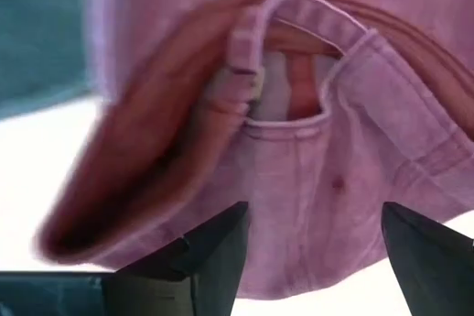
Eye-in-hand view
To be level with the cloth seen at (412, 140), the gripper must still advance 0.035 meters.
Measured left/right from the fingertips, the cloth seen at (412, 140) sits 0.051 meters right.
